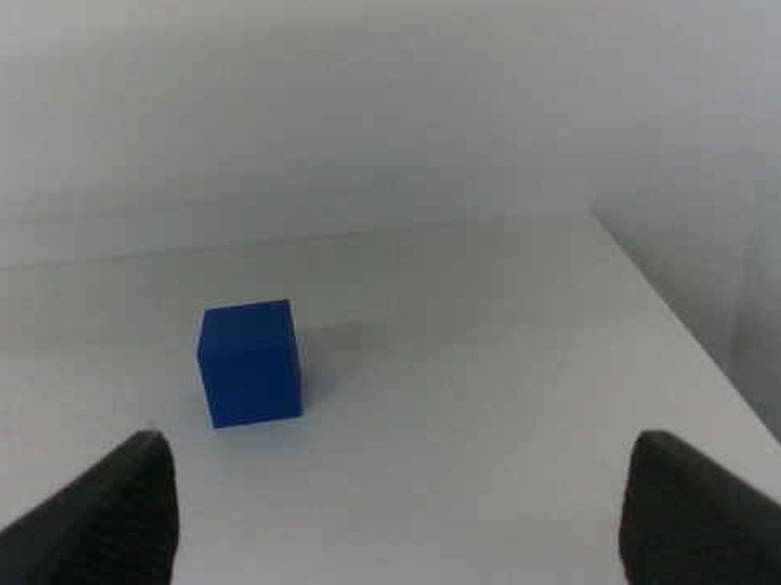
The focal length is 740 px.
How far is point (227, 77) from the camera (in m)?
0.573
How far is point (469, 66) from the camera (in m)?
0.577
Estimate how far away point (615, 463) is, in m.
0.366
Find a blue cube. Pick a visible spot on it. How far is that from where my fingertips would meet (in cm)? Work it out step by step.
Where the fingertips would meet: at (395, 493), depth ≈ 11.9 cm
Blue cube: at (247, 345), depth ≈ 39.4 cm
Forward = object depth - fingertip depth = 39.4 - 11.9 = 27.5 cm
Right of the fingertips ≈ -6.2 cm
Down from the fingertips ≈ -0.5 cm
Straight-line distance = √(forward² + right² + down²) = √(27.5² + (-6.2)² + (-0.5)²) = 28.2 cm
